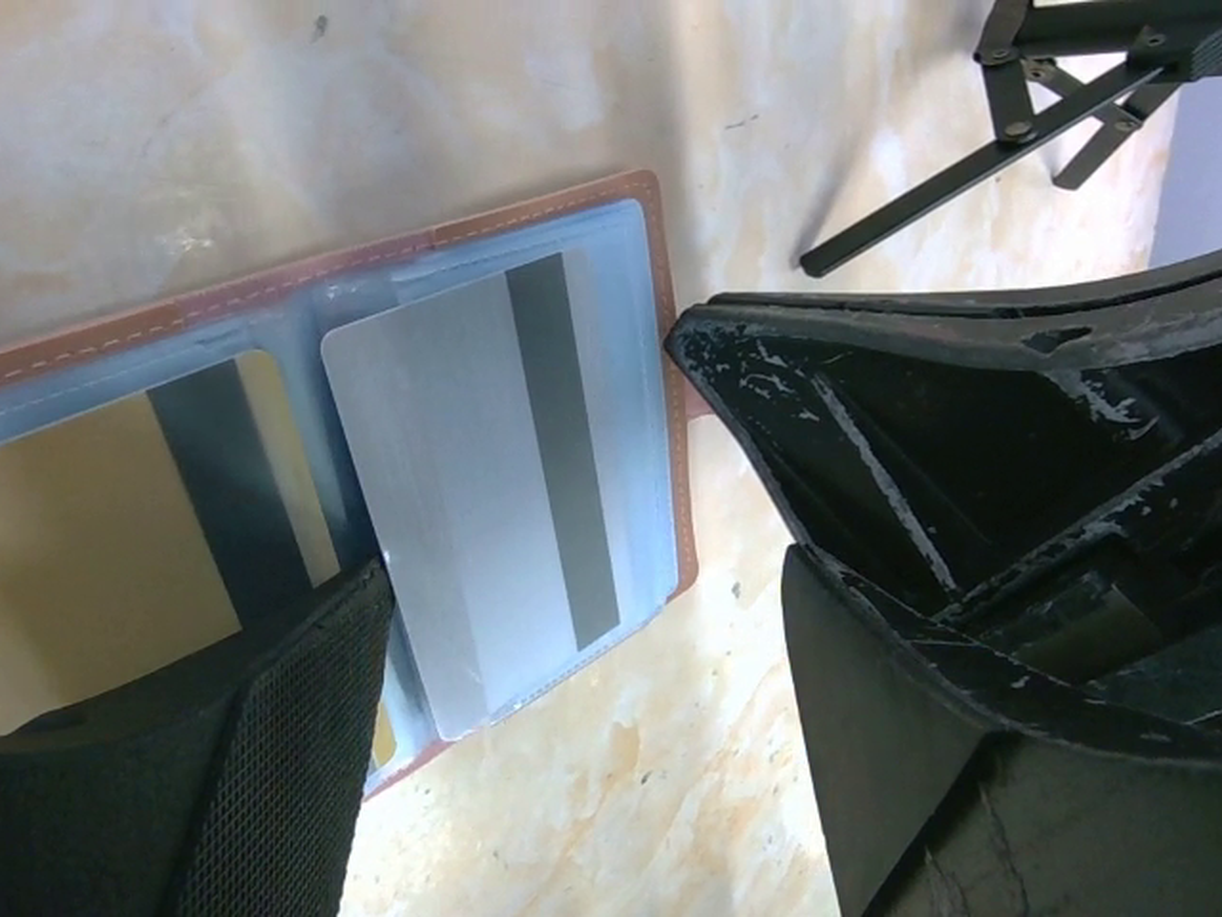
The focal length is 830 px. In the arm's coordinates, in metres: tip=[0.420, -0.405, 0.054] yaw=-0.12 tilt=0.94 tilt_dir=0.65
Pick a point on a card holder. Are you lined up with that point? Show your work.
Card holder: at (63, 501)
Going straight down, the gripper lands at: (507, 531)
Offset right in the image ≈ -0.074 m
Offset up in the image ≈ 0.022 m
Image right, in the arm's axes = (cos(yaw), sin(yaw)) = (cos(-0.12), sin(-0.12)) = (0.993, -0.120)
Image up, in the arm's axes = (-sin(yaw), cos(yaw)) = (0.120, 0.993)
Move = offset right · image right + offset up · image up = -0.074 · (0.993, -0.120) + 0.022 · (0.120, 0.993) = (-0.071, 0.031) m
Target = tip + move = (0.420, -0.405) + (-0.071, 0.031) = (0.349, -0.374) m
Distance to move = √((-0.071)² + 0.031²) = 0.077 m
Lined up (within 0.02 m)? 0.077 ≥ 0.02, so no
